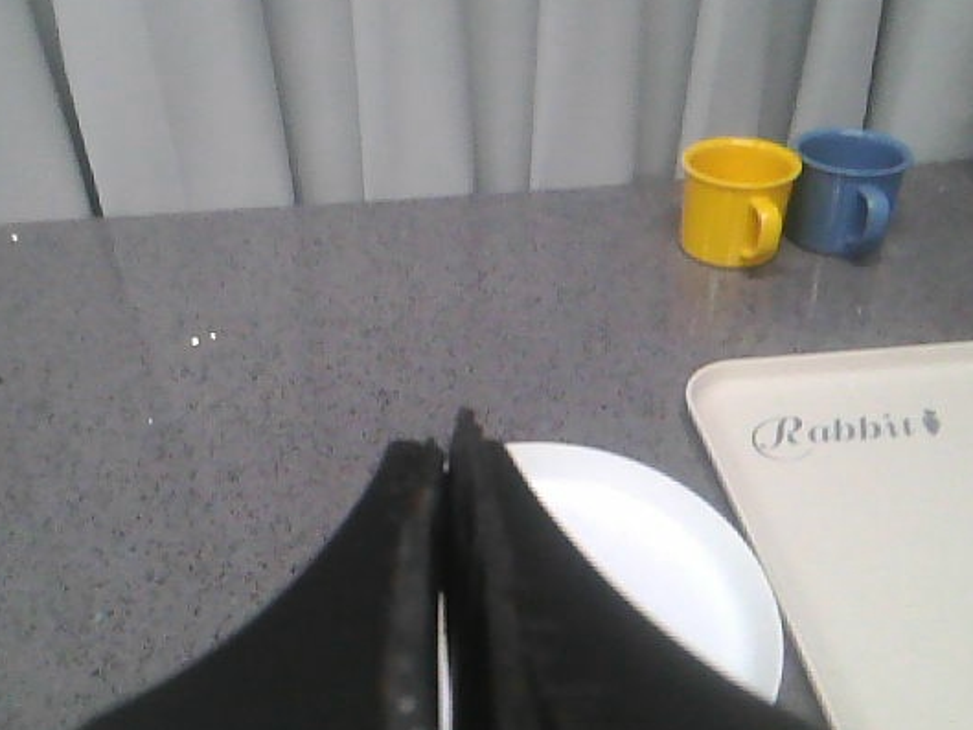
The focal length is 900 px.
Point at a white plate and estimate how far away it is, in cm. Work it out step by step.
Pixel: (670, 563)
Edge pixels: (560, 444), (781, 665)
Size in pixels = √((781 - 560)² + (665 - 444)²) = 313 px
Physical size ≈ 14.1 cm
Depth = focal length · physical size / size in pixels = 900 · 14.1 / 313 = 40.5 cm
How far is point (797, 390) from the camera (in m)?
0.50
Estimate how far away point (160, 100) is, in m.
0.66
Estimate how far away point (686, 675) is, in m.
0.07
